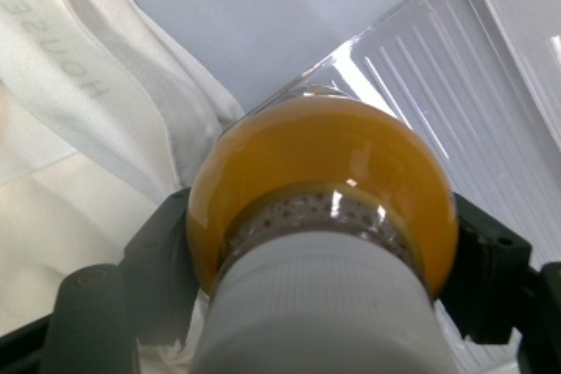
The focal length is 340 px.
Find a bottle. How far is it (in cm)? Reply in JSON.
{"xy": [323, 225], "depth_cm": 6.5}
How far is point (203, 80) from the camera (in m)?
0.197
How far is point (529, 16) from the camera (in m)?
0.181
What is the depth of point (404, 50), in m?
0.190
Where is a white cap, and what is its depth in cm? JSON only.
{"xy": [321, 307], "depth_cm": 4.8}
